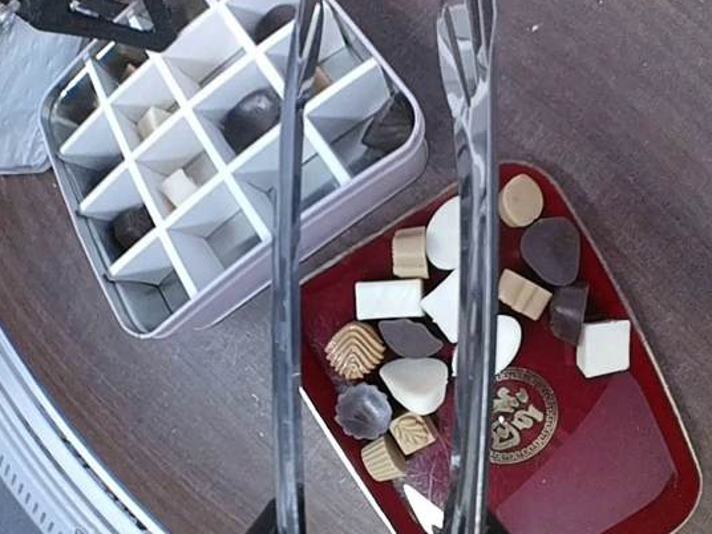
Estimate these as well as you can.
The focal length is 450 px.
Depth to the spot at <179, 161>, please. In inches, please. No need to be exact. 9 in
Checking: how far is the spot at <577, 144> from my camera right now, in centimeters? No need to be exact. 22 cm
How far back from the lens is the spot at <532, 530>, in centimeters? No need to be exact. 22 cm
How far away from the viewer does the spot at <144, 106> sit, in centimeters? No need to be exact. 23 cm
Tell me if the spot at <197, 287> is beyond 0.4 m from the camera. no
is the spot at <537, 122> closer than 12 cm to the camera no
